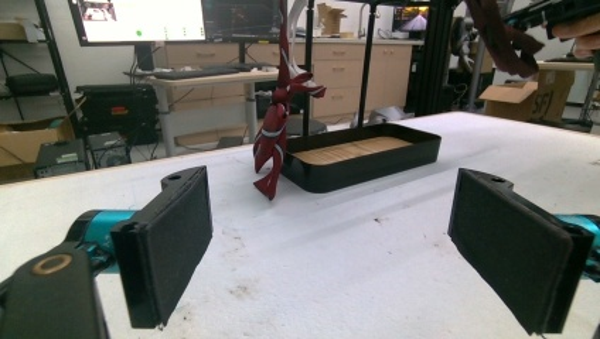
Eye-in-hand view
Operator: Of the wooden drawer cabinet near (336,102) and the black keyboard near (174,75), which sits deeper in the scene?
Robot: wooden drawer cabinet
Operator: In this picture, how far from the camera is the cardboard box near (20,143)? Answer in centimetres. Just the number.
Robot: 185.1
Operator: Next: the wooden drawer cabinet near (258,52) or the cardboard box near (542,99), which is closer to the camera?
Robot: cardboard box
